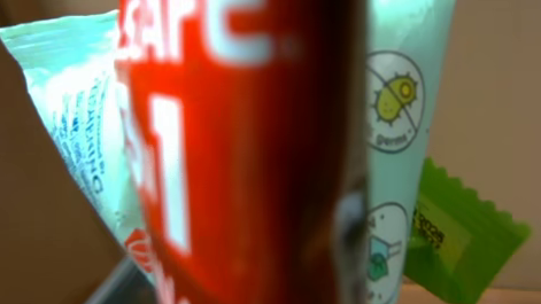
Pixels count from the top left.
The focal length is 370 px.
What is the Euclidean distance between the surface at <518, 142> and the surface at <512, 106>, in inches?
2.4in
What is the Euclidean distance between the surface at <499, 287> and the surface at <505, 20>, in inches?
19.1in
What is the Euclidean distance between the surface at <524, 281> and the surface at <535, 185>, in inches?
8.2in
